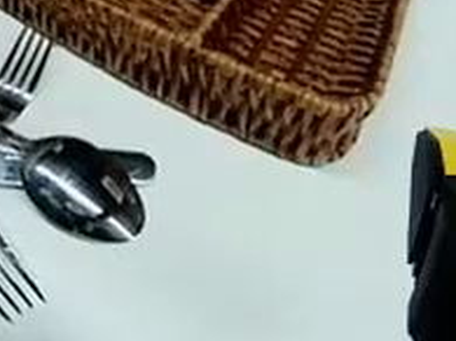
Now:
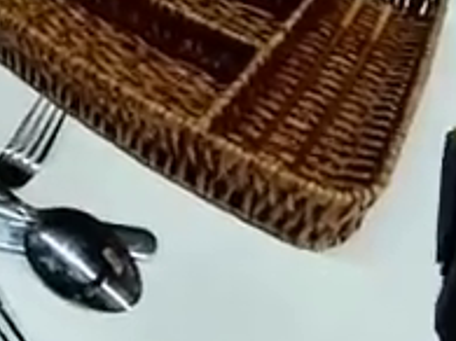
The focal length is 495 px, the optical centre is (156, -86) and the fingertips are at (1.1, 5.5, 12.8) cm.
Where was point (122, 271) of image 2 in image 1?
[123, 200]
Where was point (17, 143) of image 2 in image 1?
[6, 75]
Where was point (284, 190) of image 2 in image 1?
[281, 102]
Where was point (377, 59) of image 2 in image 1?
out of view
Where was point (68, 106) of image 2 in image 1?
[55, 34]
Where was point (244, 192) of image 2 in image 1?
[239, 109]
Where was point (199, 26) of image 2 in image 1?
out of view
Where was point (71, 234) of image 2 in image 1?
[68, 164]
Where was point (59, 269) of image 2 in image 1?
[59, 202]
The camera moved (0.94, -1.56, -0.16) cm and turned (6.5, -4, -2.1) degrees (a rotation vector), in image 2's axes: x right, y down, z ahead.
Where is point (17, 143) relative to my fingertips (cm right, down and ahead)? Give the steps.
In image 1: (6, 75)
Lens distortion: too large to triangulate
Estimated depth: about 26.7 cm
Right of the camera: about -8.4 cm
Down from the camera: about 13.9 cm
From the fingertips = (right, down, depth) - fingertips = (-8.4, 13.9, 26.7) - (1.1, 5.5, 12.8) = (-9.5, 8.4, 13.9) cm
If I closed now, would that point be between the fingertips? no
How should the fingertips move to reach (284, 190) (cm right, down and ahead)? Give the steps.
In image 1: (281, 102)
Lens distortion: too large to triangulate
Estimated depth: about 20.4 cm
Right of the camera: about 6.1 cm
Down from the camera: about 13.2 cm
From the fingertips = (right, down, depth) - fingertips = (6.1, 13.2, 20.4) - (1.1, 5.5, 12.8) = (5.0, 7.7, 7.6) cm
If I closed now, would that point be between the fingertips? no
